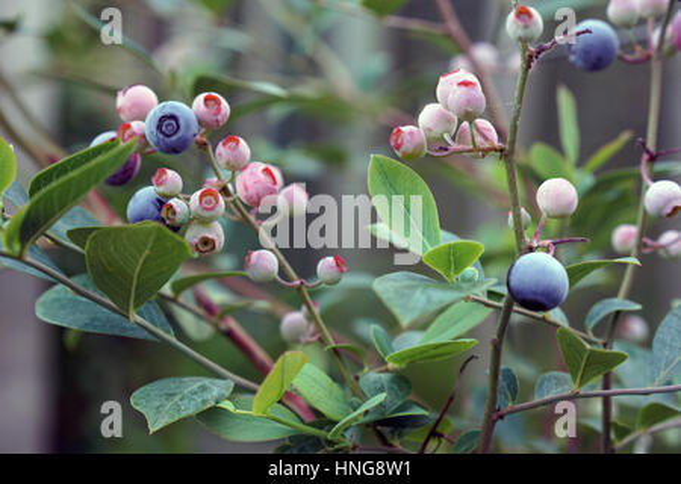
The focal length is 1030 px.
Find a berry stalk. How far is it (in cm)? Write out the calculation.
Position in the image: (519, 251)
Edge pixels: (486, 451), (525, 46)
Size in pixels = √((525 − 486)² + (451 − 46)²) = 407 px
True size ≈ 9.5 cm
Depth = focal length × true size / size in pixels = 1030 × 9.5 / 407 = 24.0 cm
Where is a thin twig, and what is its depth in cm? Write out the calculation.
Position in the image: (447, 406)
Edge pixels: (421, 452), (472, 356)
Size in pixels = √((472 − 421)² + (452 − 356)²) = 109 px
True size ≈ 2.9 cm
Depth = focal length × true size / size in pixels = 1030 × 2.9 / 109 = 27.4 cm
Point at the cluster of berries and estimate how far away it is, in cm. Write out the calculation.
Position in the image: (168, 182)
Edge pixels: (117, 111), (298, 215)
Size in pixels = √((298 − 117)² + (215 − 111)²) = 209 px
True size ≈ 5.1 cm
Depth = focal length × true size / size in pixels = 1030 × 5.1 / 209 = 25.1 cm
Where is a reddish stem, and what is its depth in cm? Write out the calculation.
Position in the image: (248, 350)
Edge pixels: (194, 288), (312, 419)
Size in pixels = √((312 − 194)² + (419 − 288)²) = 176 px
True size ≈ 5.6 cm
Depth = focal length × true size / size in pixels = 1030 × 5.6 / 176 = 32.8 cm
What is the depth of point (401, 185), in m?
0.247
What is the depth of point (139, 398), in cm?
24.8
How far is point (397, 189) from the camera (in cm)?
24.7
